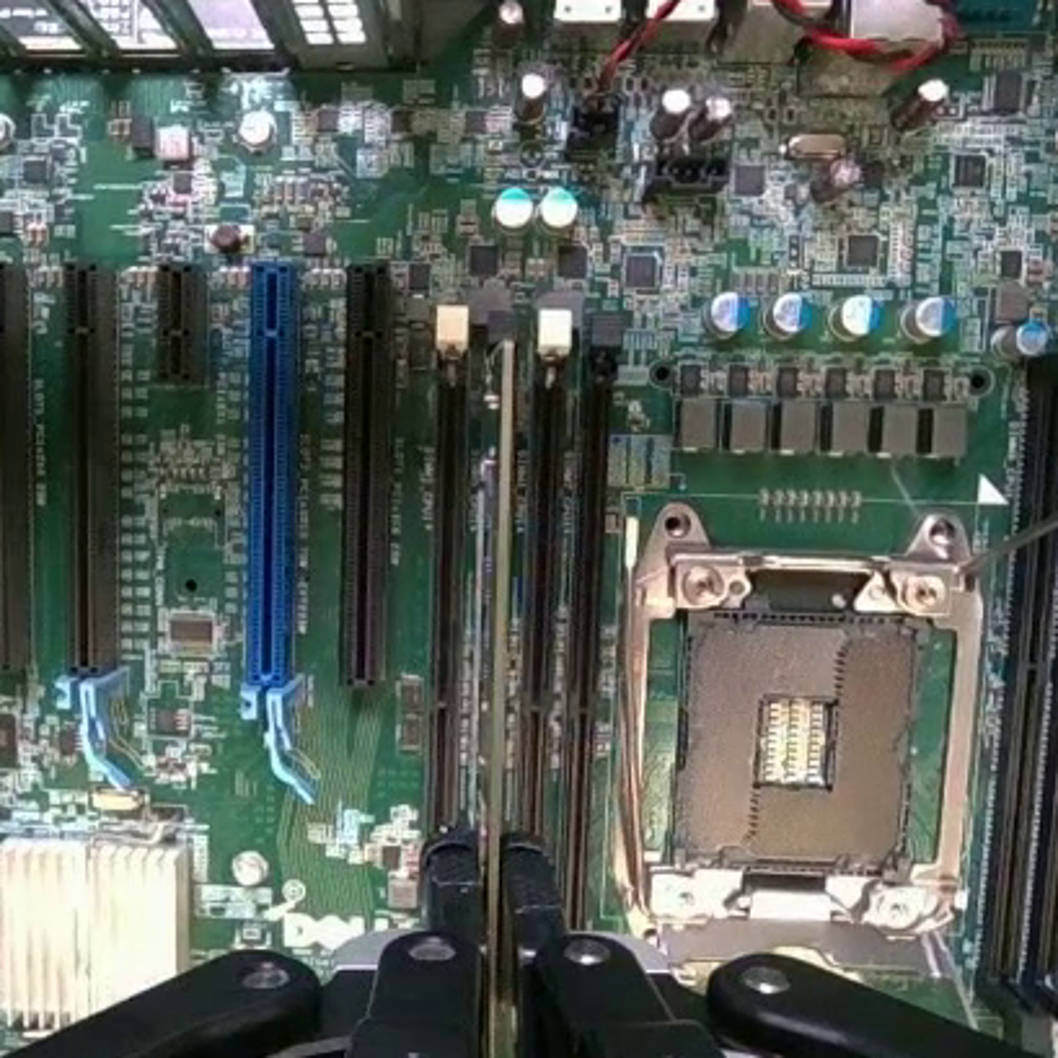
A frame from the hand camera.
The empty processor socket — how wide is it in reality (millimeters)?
48 millimetres
